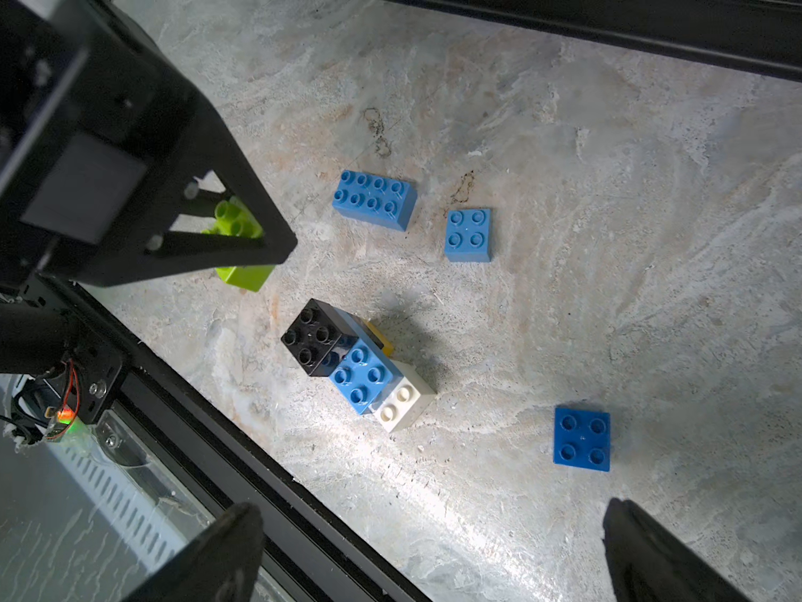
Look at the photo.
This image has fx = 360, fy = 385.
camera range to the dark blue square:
21.9 cm.
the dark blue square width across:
3.2 cm.
